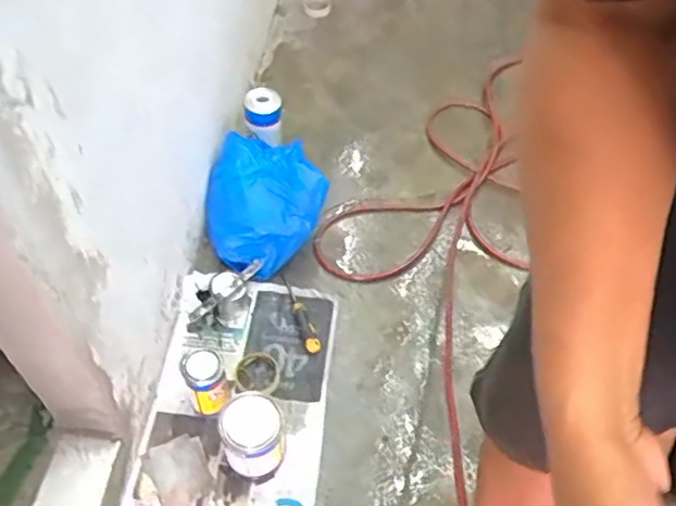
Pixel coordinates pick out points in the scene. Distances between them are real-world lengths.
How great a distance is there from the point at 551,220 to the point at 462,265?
1077 mm

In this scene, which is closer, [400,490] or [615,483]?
[615,483]

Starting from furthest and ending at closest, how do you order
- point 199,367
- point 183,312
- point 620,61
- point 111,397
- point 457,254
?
point 457,254 → point 183,312 → point 199,367 → point 111,397 → point 620,61

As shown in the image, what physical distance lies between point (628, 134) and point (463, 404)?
0.90m

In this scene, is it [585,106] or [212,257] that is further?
[212,257]

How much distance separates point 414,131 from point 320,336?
684 millimetres

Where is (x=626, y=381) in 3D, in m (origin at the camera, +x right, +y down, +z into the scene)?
(0.155, 0.069, 0.344)

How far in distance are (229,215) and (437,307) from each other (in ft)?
1.56

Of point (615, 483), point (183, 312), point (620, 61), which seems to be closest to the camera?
point (615, 483)

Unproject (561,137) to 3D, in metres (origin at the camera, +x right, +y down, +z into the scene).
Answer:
(0.122, -0.063, 0.350)

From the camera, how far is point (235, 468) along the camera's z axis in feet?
3.70

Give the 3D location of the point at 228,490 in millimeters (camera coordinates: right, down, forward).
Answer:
(-189, 412, 1110)

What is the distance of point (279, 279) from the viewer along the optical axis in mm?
1359

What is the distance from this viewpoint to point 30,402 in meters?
1.03

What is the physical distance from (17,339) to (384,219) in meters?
0.90

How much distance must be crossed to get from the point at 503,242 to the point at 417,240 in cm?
19.6

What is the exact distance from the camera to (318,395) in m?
1.22

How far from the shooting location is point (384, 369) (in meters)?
1.27

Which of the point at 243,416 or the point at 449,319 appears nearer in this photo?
the point at 243,416

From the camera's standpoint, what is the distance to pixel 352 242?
1.46 meters

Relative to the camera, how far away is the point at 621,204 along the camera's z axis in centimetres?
34.7

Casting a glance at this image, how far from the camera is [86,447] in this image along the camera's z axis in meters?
1.01

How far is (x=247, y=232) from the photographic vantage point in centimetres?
130.6
